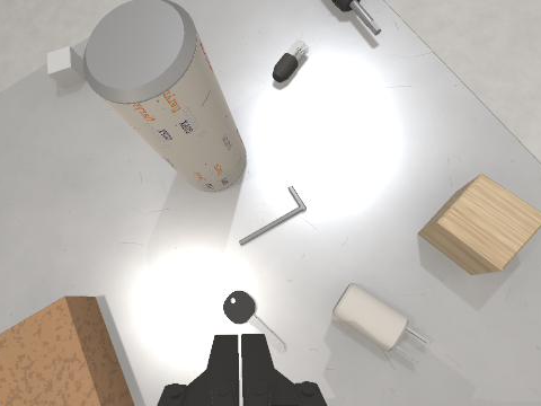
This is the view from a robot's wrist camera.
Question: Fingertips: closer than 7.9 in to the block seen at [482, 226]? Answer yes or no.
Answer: Yes

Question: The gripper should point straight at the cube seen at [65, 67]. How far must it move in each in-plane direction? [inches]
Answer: Left: 5.9 in, up: 4.0 in

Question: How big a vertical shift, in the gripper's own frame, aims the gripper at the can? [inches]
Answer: Up: 3.7 in

